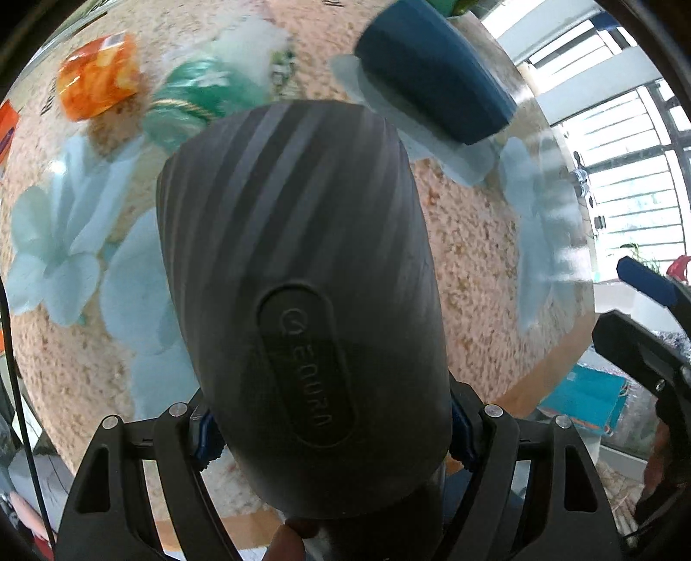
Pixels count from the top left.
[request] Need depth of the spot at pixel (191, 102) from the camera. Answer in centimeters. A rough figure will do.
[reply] 7 centimeters.
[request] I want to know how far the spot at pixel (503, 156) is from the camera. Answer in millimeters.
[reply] 192 millimeters.
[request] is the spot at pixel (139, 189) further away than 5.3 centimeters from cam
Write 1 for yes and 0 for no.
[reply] 1
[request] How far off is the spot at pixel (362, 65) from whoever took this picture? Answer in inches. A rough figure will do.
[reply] 6 inches.
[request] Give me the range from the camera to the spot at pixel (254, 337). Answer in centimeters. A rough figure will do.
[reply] 4 centimeters.
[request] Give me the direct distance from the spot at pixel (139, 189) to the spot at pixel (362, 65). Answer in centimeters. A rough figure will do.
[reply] 19 centimeters.
